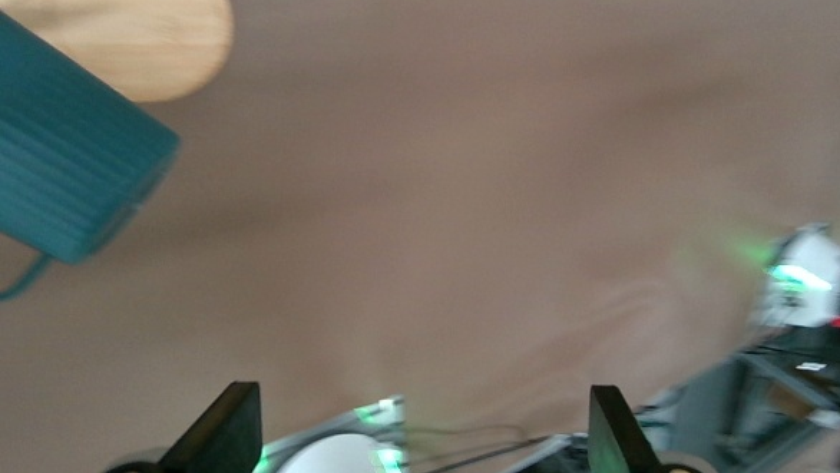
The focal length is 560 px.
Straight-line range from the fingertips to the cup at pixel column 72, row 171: 18.4 cm.
